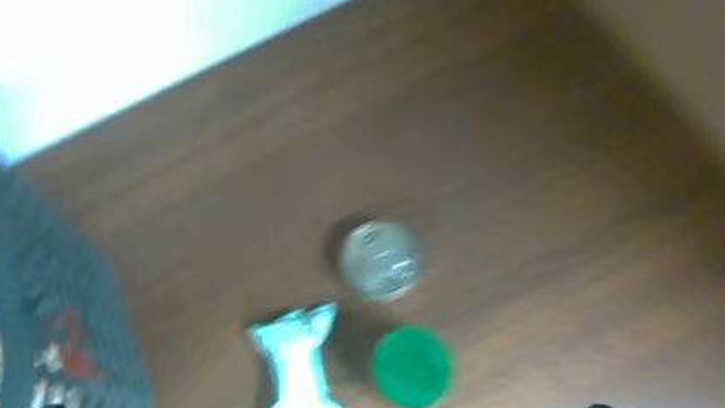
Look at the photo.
the spot at <475, 42> depth (from camera) (cm):
67.7
distance from the spot at <299, 156> to the spot at <121, 2> (cm):
24.1
depth to the spot at <456, 299> (cm):
55.4
the spot at <323, 70> observed depth (cm):
67.7
